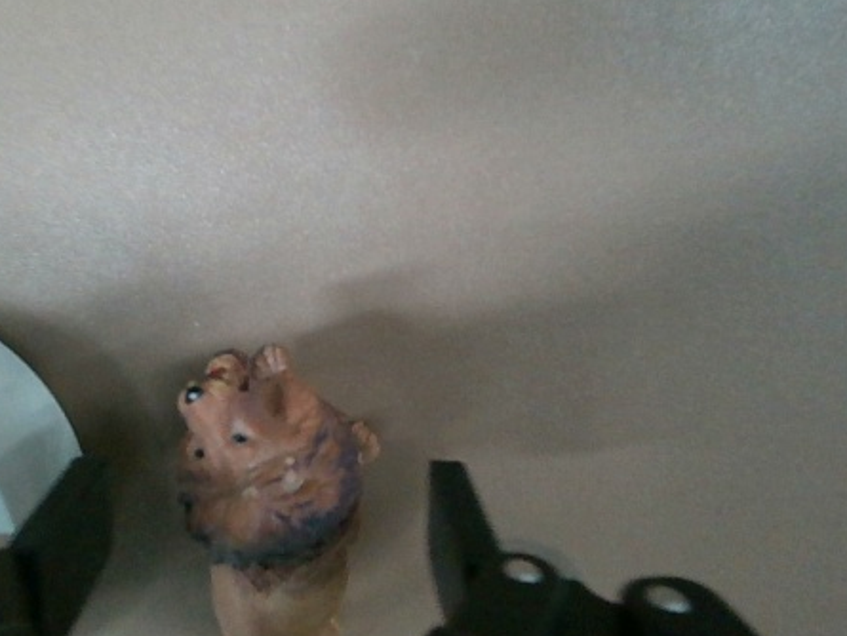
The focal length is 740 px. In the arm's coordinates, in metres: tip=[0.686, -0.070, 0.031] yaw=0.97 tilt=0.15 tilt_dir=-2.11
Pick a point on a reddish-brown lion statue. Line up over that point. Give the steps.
Reddish-brown lion statue: pixel (271, 471)
Going straight down, the gripper lands at: (267, 521)
Error right in the image ~ 0.009 m
Error up in the image ~ 0.027 m
Image right, in the arm's axes = (cos(yaw), sin(yaw)) = (cos(0.97), sin(0.97)) = (0.565, 0.825)
Image up, in the arm's axes = (-sin(yaw), cos(yaw)) = (-0.825, 0.565)
Move = error right * image right + error up * image up = 0.009 * (0.565, 0.825) + 0.027 * (-0.825, 0.565) = (-0.017, 0.023) m
New position = tip + move = (0.686, -0.070) + (-0.017, 0.023) = (0.669, -0.047) m
Length of the move = sqrt((-0.017)**2 + 0.023**2) = 0.029 m
Lined up before moving (within 0.02 m)? 0.029 >= 0.02, so no
